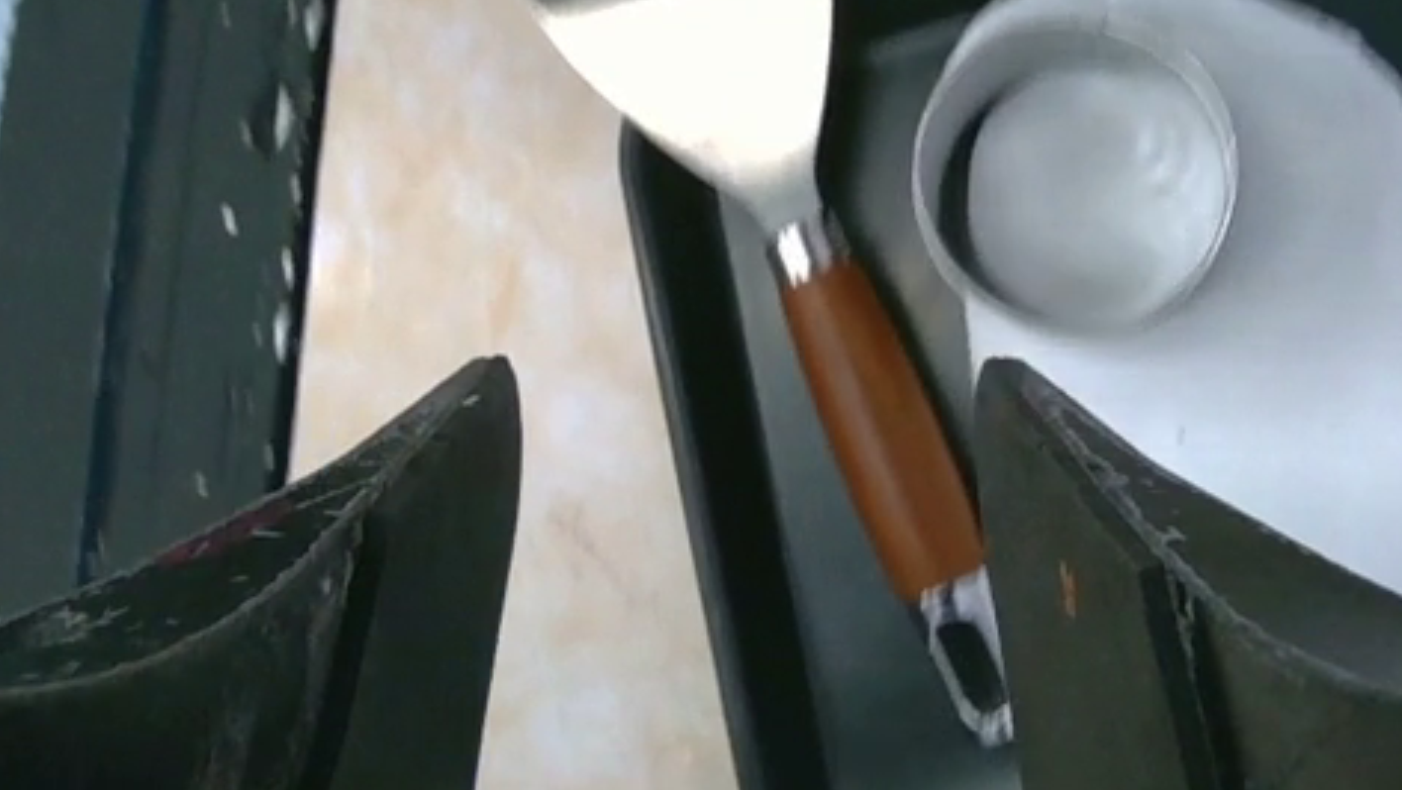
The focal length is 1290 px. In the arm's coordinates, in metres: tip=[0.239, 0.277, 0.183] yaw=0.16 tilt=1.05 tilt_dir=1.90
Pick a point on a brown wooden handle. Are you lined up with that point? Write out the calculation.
Brown wooden handle: pixel (862, 384)
Going straight down, the gripper lands at: (952, 411)
Gap right in the picture ≈ -0.017 m
Gap up in the picture ≈ 0.006 m
Picture right, in the arm's axes = (cos(yaw), sin(yaw)) = (cos(0.16), sin(0.16)) = (0.987, 0.159)
Picture up, in the arm's axes = (-sin(yaw), cos(yaw)) = (-0.159, 0.987)
Move = gap right × picture right + gap up × picture up = -0.017 × (0.987, 0.159) + 0.006 × (-0.159, 0.987) = (-0.018, 0.003) m
Target = tip + move = (0.239, 0.277) + (-0.018, 0.003) = (0.221, 0.280) m
Distance to move = √((-0.018)² + 0.003²) = 0.018 m
Lined up (within 0.02 m)? 0.018 < 0.02, so yes
